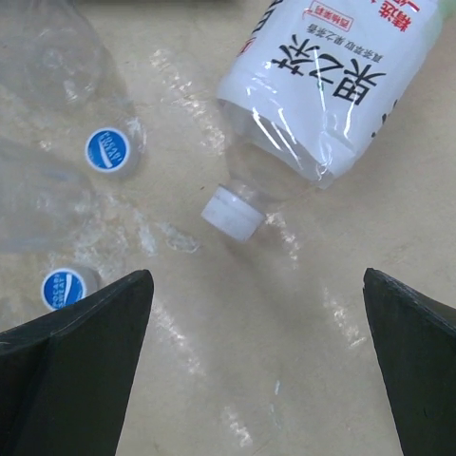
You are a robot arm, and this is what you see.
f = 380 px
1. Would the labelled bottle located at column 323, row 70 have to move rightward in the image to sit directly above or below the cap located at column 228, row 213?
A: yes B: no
B
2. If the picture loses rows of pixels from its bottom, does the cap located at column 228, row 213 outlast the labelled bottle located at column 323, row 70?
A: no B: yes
A
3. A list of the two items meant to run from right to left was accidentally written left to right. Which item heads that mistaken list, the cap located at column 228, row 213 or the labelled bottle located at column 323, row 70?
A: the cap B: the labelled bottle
A
